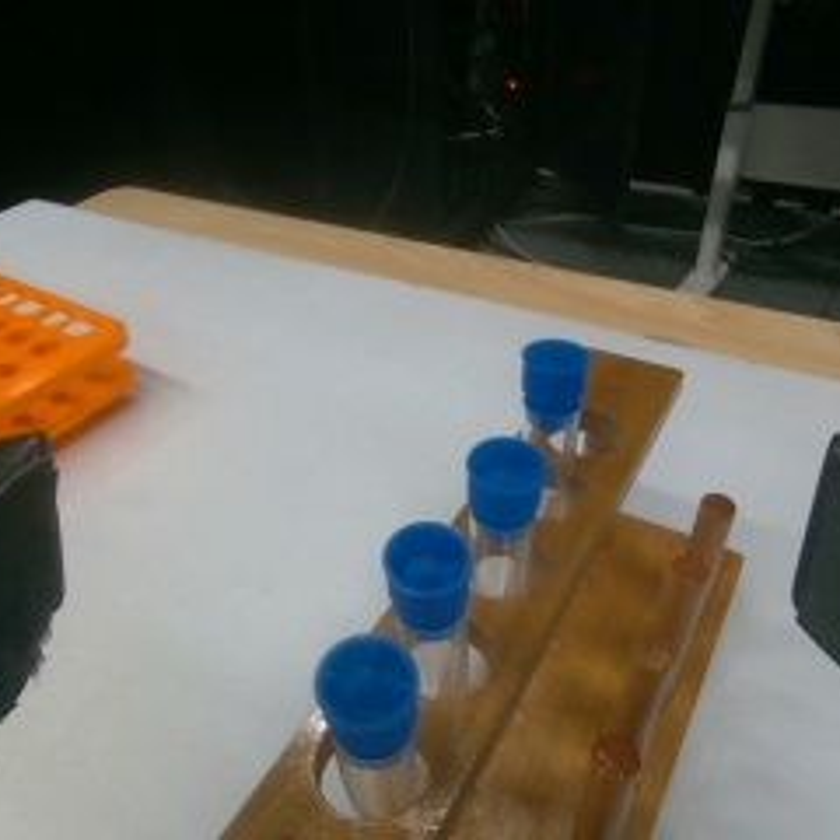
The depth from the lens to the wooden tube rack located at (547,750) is 22.0 centimeters.
